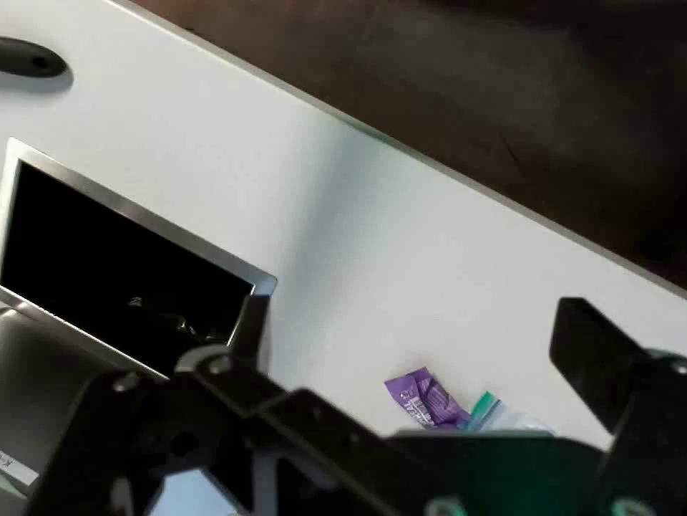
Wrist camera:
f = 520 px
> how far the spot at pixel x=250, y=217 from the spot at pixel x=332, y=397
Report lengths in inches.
7.6 inches.
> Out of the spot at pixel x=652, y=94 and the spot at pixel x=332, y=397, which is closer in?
The spot at pixel x=332, y=397.
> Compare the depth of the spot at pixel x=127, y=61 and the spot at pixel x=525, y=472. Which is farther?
The spot at pixel x=127, y=61.
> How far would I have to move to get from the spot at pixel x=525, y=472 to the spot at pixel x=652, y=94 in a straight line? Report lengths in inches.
45.7 inches.
